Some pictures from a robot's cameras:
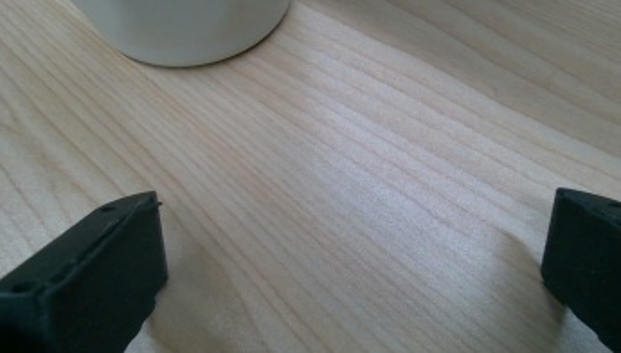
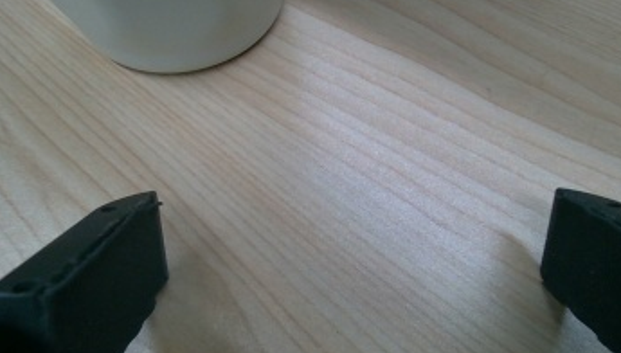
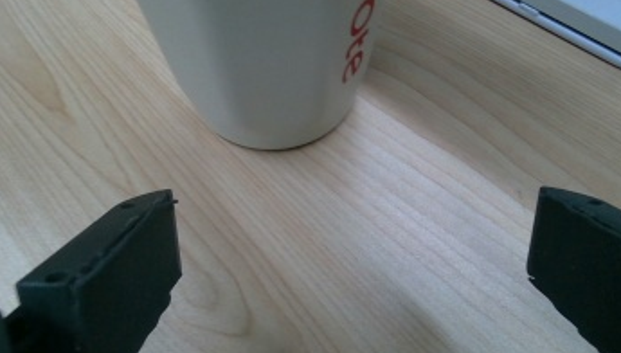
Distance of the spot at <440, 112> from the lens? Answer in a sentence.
It's about 16.4 cm away.
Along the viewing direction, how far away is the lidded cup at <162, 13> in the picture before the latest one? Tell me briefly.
Somewhere near 10.1 cm.
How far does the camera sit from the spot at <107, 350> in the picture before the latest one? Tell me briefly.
About 6.3 cm from the camera.
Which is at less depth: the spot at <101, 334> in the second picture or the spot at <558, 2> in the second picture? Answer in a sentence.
The spot at <101, 334> in the second picture is the nearer one.
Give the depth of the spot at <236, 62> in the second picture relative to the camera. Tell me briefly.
Looks like 12.7 cm.
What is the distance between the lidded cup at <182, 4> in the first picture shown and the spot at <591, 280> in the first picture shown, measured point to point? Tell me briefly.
Close to 11.1 cm.
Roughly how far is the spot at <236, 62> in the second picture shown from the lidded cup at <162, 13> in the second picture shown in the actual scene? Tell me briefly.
Somewhere around 3.0 cm.
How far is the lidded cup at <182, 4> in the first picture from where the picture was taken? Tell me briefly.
10.2 cm from the camera.
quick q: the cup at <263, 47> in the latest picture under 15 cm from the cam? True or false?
true
